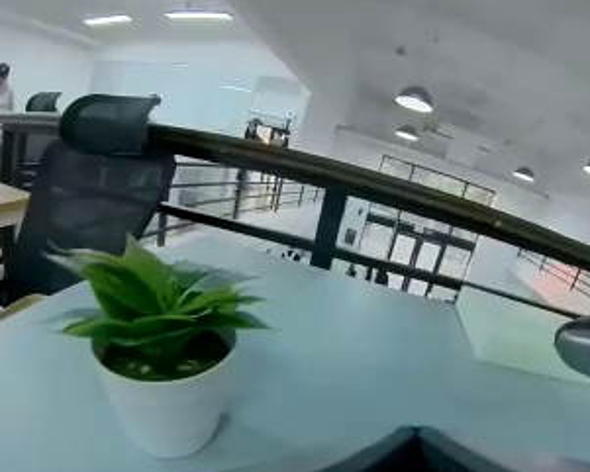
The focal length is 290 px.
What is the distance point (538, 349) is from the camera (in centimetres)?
35.9

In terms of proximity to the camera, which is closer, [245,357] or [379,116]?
[245,357]

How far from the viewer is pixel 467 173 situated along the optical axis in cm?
654.2

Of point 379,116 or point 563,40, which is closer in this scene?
point 563,40

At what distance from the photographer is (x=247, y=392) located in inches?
12.01

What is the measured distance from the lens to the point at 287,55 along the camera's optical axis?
3.56 m

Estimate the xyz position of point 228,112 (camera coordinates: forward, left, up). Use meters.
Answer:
(5.648, 1.291, 2.248)

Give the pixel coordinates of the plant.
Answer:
[161, 347]

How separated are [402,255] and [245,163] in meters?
8.18

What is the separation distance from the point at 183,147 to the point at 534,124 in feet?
21.63

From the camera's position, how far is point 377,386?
331 mm

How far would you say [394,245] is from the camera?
8.32 meters

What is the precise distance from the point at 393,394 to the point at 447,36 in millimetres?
5122

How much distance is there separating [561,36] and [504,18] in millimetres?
758

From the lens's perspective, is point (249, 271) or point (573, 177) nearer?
point (249, 271)

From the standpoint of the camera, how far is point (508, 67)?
11.806ft

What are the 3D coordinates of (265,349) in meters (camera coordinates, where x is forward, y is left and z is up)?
(0.386, 0.044, -0.147)

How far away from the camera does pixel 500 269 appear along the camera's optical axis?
682.6cm
